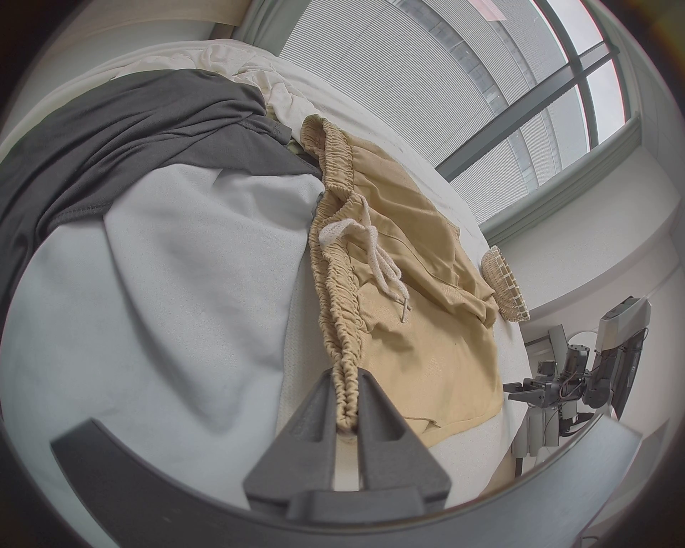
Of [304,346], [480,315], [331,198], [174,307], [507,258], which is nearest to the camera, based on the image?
[174,307]

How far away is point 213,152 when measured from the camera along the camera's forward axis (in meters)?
0.093

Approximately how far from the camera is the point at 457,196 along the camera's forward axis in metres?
1.048

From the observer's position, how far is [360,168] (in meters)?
0.172

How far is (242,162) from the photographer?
0.110 metres

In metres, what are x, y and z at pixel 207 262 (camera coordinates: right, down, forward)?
(-0.066, -0.006, 0.079)

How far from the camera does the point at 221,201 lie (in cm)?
10.2

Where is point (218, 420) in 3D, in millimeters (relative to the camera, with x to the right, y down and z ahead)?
(-58, 69, 62)

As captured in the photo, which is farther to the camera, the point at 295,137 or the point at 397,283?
the point at 295,137

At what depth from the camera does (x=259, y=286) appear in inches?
3.92

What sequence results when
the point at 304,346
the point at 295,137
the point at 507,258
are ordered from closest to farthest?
the point at 304,346, the point at 295,137, the point at 507,258

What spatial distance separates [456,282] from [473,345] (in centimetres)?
11.9

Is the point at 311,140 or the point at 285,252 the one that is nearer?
the point at 285,252

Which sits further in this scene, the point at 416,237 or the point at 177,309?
the point at 416,237

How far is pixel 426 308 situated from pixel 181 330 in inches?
9.07

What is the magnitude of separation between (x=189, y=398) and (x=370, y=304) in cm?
12.0

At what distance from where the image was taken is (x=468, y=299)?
0.761 feet

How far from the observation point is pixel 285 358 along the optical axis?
10.7cm

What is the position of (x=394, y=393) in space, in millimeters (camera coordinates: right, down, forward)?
(41, 93, 126)

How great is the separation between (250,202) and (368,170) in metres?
0.122

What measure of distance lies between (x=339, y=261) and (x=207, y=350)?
9.3cm

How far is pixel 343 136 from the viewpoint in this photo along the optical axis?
0.579 ft
